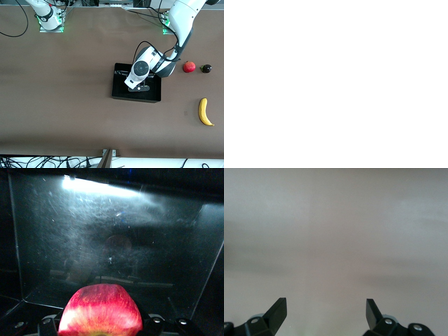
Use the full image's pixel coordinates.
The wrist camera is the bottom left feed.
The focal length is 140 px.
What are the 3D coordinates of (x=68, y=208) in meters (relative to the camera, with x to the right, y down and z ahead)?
(-0.061, -0.062, 0.187)

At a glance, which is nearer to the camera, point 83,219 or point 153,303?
point 83,219

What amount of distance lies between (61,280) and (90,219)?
11.4cm

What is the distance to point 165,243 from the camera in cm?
19.1

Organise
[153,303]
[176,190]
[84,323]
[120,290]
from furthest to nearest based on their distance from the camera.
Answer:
[153,303] > [176,190] > [120,290] > [84,323]

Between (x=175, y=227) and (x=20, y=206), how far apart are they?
21.9 centimetres

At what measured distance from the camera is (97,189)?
17.6 centimetres

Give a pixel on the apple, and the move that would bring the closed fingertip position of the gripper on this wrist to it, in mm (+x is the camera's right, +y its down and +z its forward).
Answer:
(100, 309), offset (2, -24, -71)

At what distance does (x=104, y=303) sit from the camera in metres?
0.097

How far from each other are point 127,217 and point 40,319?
0.215m

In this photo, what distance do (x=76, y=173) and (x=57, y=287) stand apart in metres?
0.178

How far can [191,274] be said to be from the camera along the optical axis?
202 mm

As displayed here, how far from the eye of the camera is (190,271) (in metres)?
0.201

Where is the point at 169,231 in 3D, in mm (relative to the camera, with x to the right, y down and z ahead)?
(77, -30, 185)

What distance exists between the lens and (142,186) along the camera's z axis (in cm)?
17.0

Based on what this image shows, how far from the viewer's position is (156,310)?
22.8 cm

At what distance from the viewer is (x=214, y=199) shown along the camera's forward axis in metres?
0.167

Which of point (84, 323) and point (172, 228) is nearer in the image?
point (84, 323)
